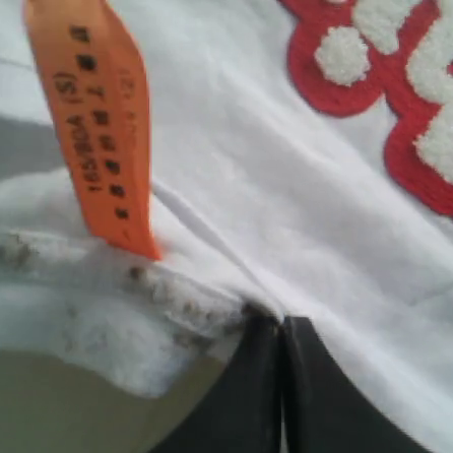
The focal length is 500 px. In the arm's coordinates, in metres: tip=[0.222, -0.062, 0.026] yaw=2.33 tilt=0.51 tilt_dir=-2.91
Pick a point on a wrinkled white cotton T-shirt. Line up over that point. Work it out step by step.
Wrinkled white cotton T-shirt: pixel (281, 212)
Spot straight below the gripper: (245, 331)
Error right in the picture ≈ 0.012 m
Error up in the picture ≈ 0.038 m
Picture right, in the arm's axes = (cos(yaw), sin(yaw)) = (cos(2.33), sin(2.33)) = (-0.688, 0.725)
Picture up, in the arm's axes = (-sin(yaw), cos(yaw)) = (-0.725, -0.688)
Move = error right × picture right + error up × picture up = 0.012 × (-0.688, 0.725) + 0.038 × (-0.725, -0.688) = (-0.036, -0.017) m
New position = tip + move = (0.222, -0.062) + (-0.036, -0.017) = (0.186, -0.079) m
Distance to move = √((-0.036)² + (-0.017)²) = 0.040 m
Already lined up (within 0.02 m)? 0.040 ≥ 0.02, so no
